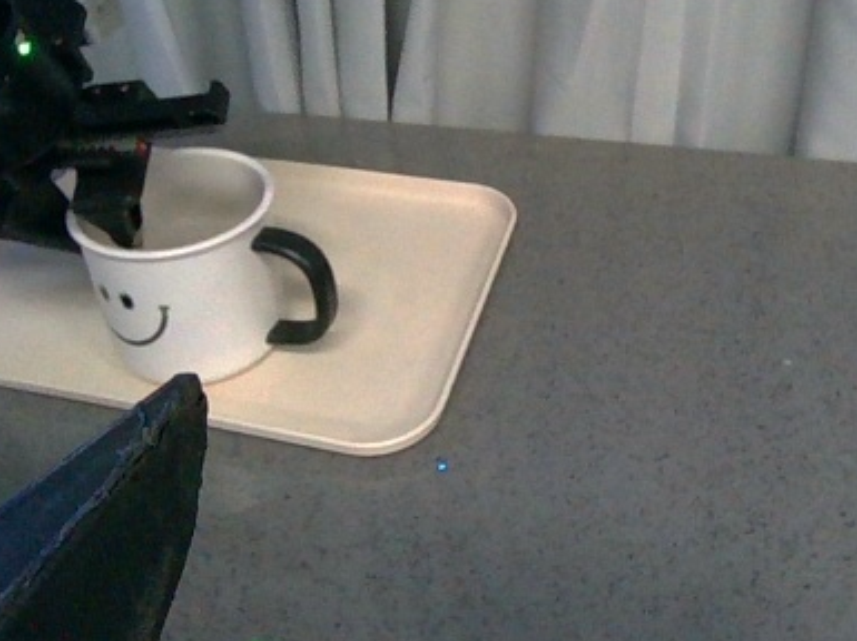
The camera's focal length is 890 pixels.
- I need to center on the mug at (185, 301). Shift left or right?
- left
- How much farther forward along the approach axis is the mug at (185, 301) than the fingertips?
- 25.3 cm
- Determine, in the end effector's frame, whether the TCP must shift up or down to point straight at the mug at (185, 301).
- down
